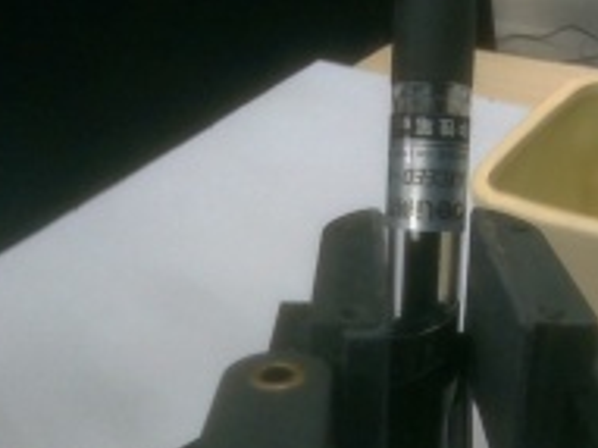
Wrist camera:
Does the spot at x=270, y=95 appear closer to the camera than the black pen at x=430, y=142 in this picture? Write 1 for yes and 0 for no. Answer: 0
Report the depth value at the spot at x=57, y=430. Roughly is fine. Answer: 34 centimetres
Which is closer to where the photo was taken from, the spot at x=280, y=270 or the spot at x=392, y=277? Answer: The spot at x=392, y=277
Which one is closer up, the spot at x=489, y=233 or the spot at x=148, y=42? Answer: The spot at x=489, y=233
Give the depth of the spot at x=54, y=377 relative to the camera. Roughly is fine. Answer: 37 centimetres
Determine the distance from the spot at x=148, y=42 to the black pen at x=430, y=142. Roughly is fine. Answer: 89 centimetres
